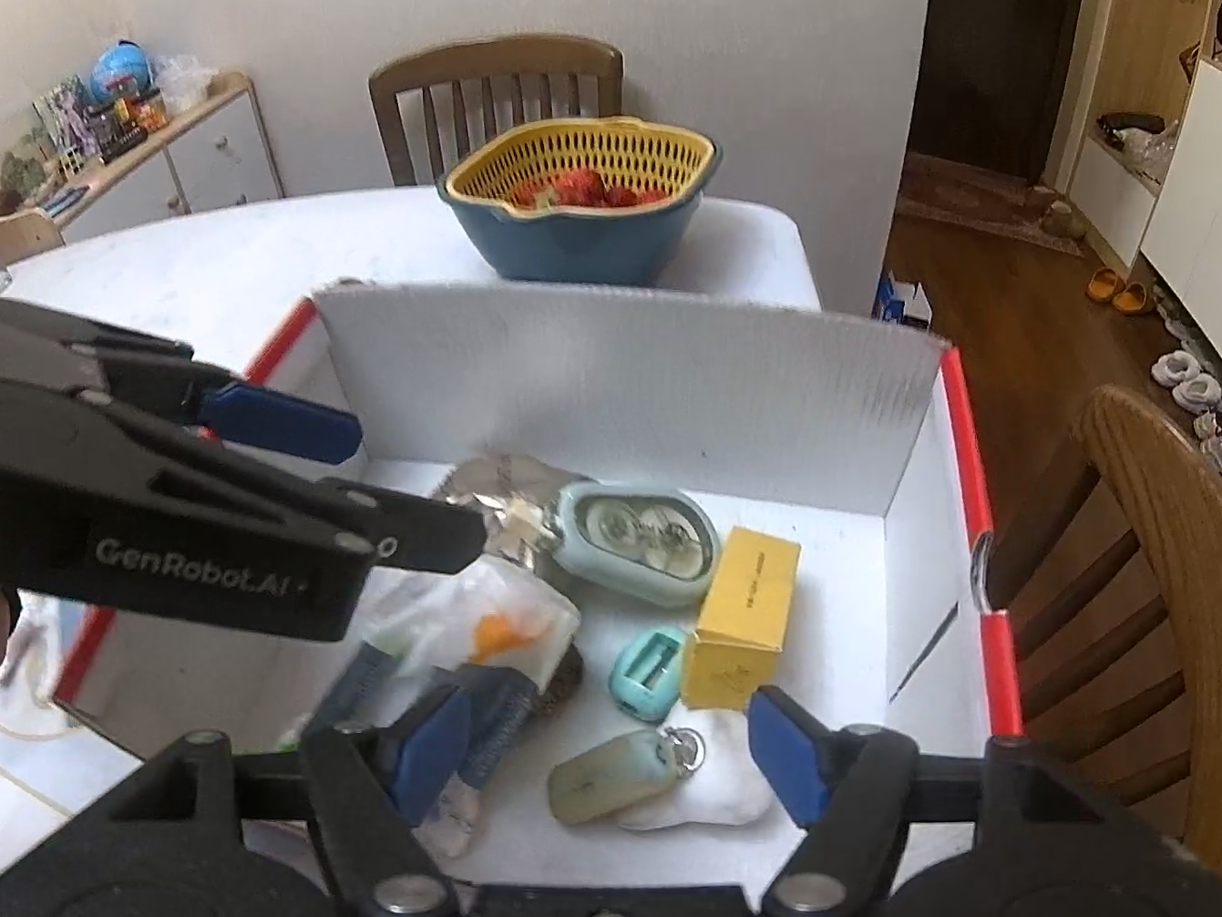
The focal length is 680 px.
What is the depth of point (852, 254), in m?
1.261
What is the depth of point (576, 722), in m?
0.266
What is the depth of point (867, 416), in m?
0.275
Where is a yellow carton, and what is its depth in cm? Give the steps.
Location: (735, 643)
Edge pixels: (700, 613), (784, 636)
Size in pixels = √((784 − 700)² + (636 − 613)²) = 87 px
True size ≈ 3.1 cm
Depth = focal length × true size / size in pixels = 680 × 3.1 / 87 = 24.2 cm
